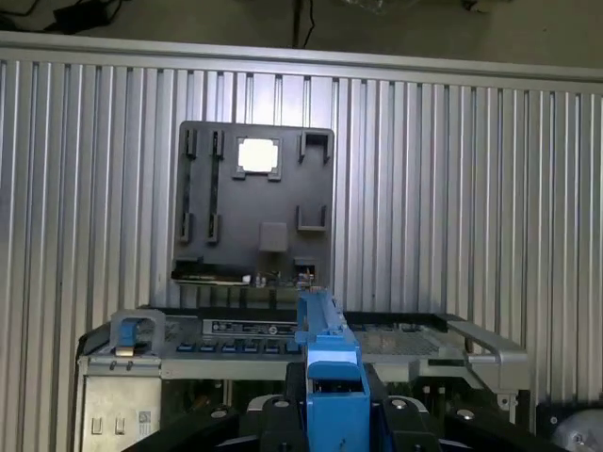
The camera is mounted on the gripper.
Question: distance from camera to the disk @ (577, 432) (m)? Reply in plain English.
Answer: In this image, the depth of the disk @ (577, 432) is roughly 0.506 m.

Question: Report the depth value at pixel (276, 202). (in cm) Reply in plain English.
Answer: Pixel (276, 202) sits 48.9 cm from the camera.

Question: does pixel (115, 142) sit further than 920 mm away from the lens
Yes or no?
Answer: no

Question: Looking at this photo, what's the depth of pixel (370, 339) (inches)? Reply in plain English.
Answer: From the viewpoint of this photo, pixel (370, 339) is 16.3 in away.

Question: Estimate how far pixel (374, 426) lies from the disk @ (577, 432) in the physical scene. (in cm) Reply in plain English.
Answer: The segment joining the disk @ (577, 432) and pixel (374, 426) has a length of 58.5 cm.

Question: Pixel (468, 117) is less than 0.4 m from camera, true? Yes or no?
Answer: no

